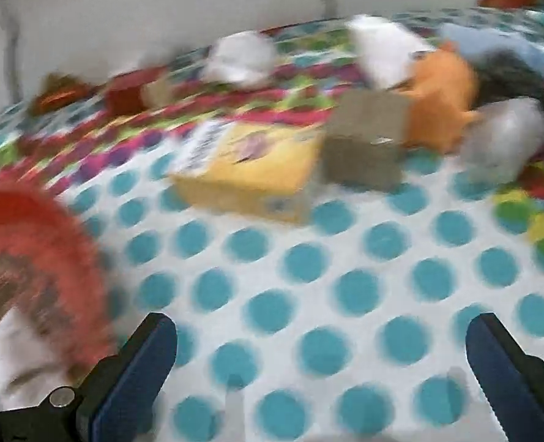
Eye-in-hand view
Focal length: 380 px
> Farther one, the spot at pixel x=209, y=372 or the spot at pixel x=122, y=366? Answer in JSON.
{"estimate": "spot at pixel x=209, y=372"}
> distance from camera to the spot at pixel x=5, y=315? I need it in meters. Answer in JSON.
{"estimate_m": 0.177}
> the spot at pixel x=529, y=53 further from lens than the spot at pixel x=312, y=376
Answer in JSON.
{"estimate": true}
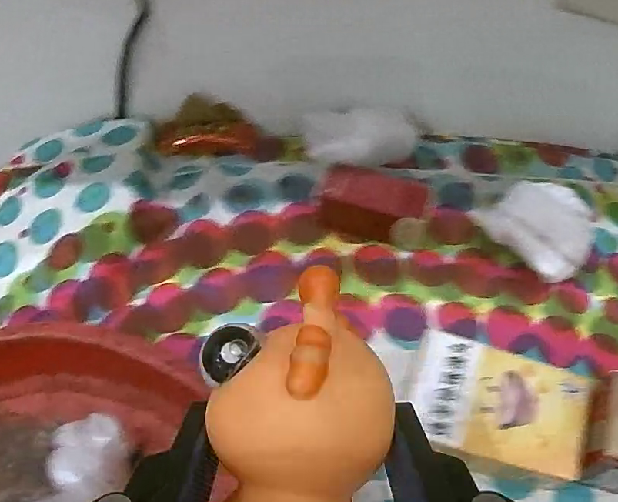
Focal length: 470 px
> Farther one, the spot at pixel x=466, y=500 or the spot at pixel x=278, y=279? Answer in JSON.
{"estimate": "spot at pixel x=278, y=279"}
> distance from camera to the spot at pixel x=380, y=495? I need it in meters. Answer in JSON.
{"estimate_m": 0.191}
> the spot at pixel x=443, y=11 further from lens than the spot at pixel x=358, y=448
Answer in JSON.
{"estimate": true}
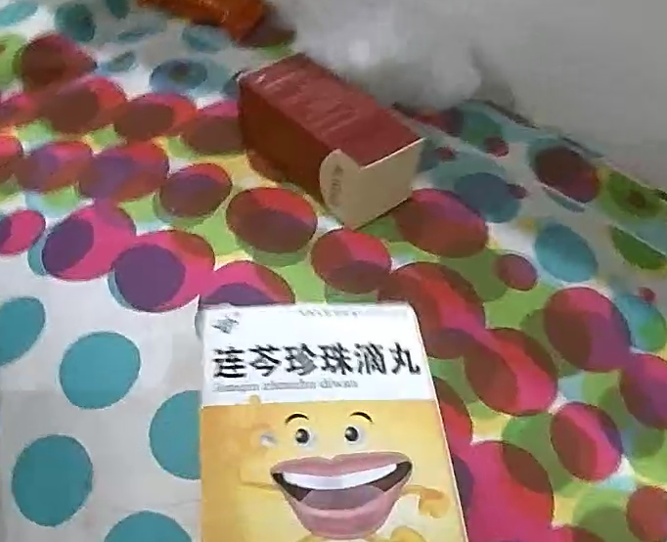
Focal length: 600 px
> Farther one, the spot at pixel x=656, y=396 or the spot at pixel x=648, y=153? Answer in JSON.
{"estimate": "spot at pixel x=648, y=153"}
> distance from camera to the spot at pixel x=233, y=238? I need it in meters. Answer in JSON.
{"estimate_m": 0.191}
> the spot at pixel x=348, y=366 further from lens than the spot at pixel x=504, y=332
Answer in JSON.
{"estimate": false}
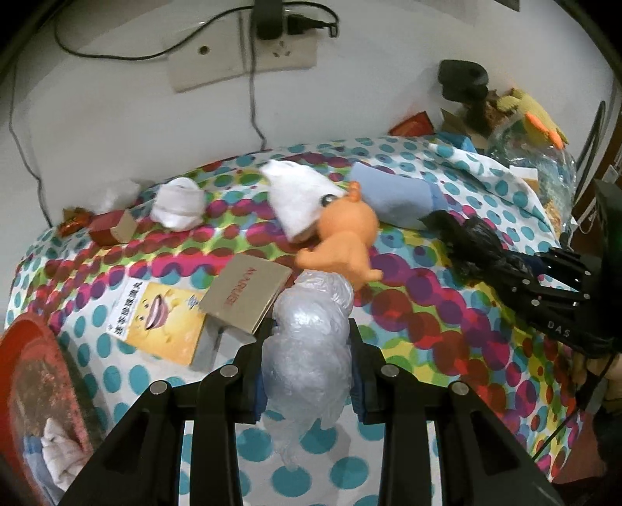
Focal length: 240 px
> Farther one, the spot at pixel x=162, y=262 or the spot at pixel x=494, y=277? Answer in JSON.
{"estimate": "spot at pixel x=162, y=262"}
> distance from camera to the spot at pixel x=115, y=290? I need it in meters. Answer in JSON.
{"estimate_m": 0.177}
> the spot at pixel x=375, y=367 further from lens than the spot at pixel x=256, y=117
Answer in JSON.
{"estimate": false}
